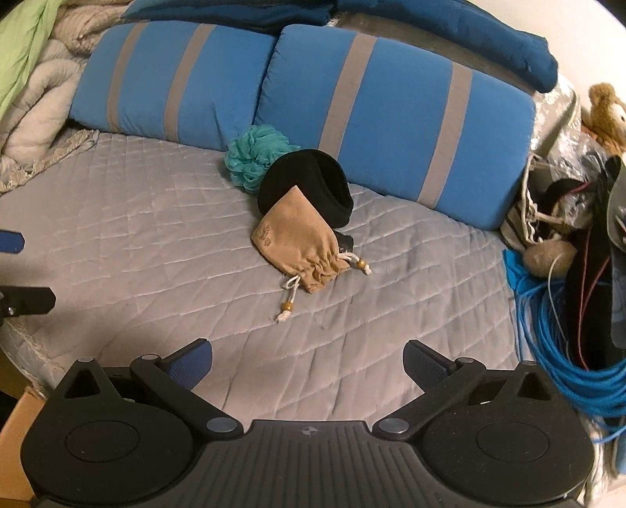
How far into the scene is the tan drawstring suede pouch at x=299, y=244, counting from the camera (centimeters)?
37.1 cm
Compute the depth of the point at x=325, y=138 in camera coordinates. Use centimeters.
53.6 cm
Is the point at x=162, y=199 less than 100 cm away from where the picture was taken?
yes
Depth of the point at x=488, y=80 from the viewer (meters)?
0.417 m
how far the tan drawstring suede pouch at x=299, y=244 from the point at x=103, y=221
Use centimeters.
31.2 cm
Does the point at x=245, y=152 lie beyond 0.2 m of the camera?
yes
